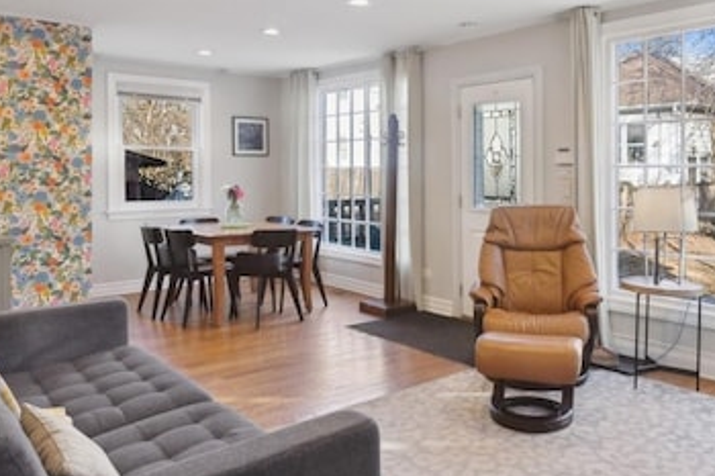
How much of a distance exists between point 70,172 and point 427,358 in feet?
10.3

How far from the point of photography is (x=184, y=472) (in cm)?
138

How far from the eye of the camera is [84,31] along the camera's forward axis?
17.2 ft

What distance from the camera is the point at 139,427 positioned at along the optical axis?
2233 millimetres

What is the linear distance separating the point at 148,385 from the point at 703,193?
3.41 meters

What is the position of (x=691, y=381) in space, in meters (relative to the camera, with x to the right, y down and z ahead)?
(2.08, 0.89, 3.81)

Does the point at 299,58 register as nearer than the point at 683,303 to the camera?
No

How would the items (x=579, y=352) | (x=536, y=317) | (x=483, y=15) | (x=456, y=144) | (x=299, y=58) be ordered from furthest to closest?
(x=299, y=58), (x=456, y=144), (x=483, y=15), (x=536, y=317), (x=579, y=352)

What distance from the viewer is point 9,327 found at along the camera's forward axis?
2.87 m

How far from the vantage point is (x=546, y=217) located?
3969 mm

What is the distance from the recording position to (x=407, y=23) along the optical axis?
489 centimetres

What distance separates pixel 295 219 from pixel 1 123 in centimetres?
319

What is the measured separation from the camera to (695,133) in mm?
3874

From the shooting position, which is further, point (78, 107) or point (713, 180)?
point (78, 107)

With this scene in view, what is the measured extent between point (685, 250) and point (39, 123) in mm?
4808

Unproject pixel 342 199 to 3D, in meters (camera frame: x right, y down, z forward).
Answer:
(-0.15, -0.46, 7.30)

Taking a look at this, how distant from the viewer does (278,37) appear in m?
5.58

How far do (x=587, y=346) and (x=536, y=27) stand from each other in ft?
8.62

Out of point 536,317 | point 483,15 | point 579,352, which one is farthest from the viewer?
point 483,15

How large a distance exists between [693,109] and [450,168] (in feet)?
7.29

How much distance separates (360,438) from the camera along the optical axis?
1.57 m

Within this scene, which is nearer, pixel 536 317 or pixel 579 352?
pixel 579 352

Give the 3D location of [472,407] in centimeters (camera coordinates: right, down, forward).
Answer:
(65, 92, 351)
